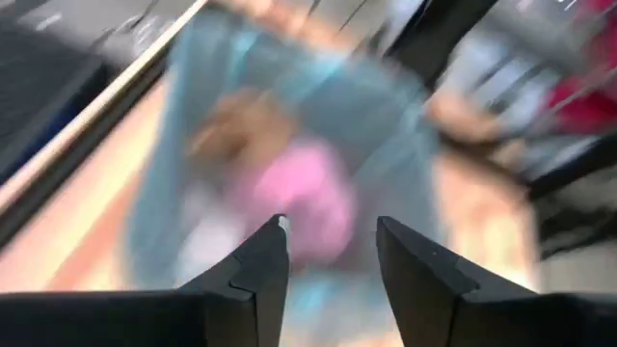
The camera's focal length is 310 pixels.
Compare the spot at pixel [596, 144] with the spot at pixel [179, 298]: which one is closer to the camera?
A) the spot at pixel [179, 298]
B) the spot at pixel [596, 144]
=> A
Compare the spot at pixel [124, 197] with the spot at pixel [592, 320]: which one is closer to the camera?
A) the spot at pixel [124, 197]
B) the spot at pixel [592, 320]
=> B
Compare the spot at pixel [106, 240] with the spot at pixel [200, 281]: which one is closer to the camera?
A) the spot at pixel [106, 240]
B) the spot at pixel [200, 281]
=> B
